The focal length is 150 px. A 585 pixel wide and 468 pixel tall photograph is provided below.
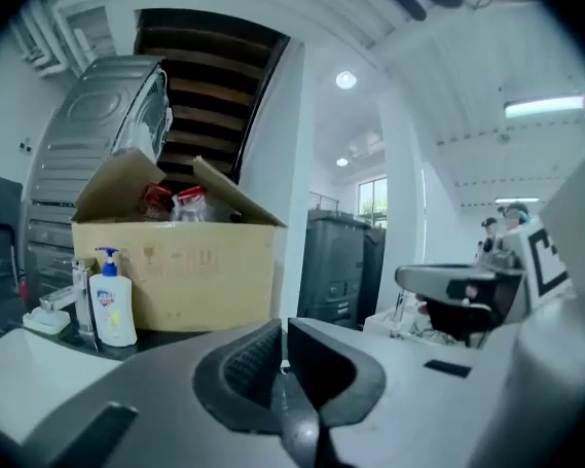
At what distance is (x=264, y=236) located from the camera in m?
0.353

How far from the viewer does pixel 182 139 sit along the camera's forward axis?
1308 millimetres

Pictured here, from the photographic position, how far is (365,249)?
4.280 ft

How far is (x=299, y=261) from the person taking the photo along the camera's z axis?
699 mm

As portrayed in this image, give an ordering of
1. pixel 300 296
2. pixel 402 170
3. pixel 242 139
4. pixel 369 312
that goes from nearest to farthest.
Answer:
pixel 300 296 → pixel 402 170 → pixel 369 312 → pixel 242 139

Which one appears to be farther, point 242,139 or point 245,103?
point 242,139

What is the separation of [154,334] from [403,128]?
1.793 m

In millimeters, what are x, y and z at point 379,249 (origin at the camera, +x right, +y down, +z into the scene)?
(774, 132, 1281)

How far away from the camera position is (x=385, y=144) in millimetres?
1138

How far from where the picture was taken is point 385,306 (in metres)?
1.020

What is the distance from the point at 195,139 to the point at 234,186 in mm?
1717

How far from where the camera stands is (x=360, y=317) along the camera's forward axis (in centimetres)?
118.2

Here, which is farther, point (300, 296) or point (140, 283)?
point (300, 296)

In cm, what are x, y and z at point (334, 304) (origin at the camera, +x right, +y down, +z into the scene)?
(27.0, 44.6, 91.2)

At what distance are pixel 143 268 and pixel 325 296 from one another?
34.60 inches

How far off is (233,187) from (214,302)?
0.265 meters

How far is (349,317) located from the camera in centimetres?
101.5

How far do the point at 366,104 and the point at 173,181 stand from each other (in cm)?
376.5

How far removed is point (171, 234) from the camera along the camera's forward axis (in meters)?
0.262

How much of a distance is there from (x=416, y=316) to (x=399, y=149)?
1.191 metres

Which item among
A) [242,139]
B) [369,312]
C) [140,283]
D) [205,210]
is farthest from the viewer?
[242,139]

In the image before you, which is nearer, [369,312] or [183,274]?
[183,274]

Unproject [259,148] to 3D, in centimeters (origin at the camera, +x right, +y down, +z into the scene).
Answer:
(-30.6, -82.4, 136.7)
